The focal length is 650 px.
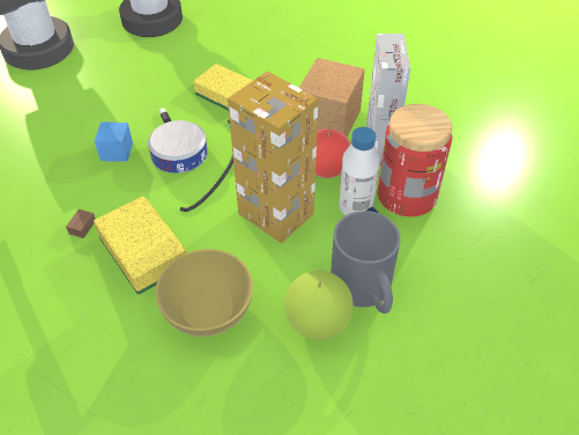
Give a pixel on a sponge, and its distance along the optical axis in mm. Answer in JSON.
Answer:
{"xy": [219, 85], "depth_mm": 1037}

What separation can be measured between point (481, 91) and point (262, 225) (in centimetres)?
46.2

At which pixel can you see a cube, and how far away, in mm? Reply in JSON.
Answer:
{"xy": [113, 141], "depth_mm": 936}

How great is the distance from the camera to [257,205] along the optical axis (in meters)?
0.85

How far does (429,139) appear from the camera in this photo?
2.601 ft

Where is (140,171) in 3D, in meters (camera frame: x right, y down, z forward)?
(-0.220, -0.067, 0.953)

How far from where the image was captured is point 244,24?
1.20 meters

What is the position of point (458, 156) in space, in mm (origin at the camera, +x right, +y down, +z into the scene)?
(254, -91, 971)

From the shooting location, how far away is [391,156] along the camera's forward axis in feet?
2.72

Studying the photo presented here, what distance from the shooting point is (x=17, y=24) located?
42.09 inches

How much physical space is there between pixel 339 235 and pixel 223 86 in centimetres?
37.8

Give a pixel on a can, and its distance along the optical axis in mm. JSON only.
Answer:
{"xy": [178, 146], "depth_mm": 937}

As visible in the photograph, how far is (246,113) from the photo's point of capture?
2.409 feet

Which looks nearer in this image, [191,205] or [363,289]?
[363,289]

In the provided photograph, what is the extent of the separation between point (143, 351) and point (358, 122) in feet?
1.61

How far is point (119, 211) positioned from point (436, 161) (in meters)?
0.41

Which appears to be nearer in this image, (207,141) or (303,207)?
(303,207)

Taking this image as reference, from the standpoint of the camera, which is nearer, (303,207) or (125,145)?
(303,207)

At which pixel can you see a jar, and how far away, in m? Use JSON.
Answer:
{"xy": [414, 159], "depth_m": 0.805}

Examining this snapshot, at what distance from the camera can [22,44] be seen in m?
1.10

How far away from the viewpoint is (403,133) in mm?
800
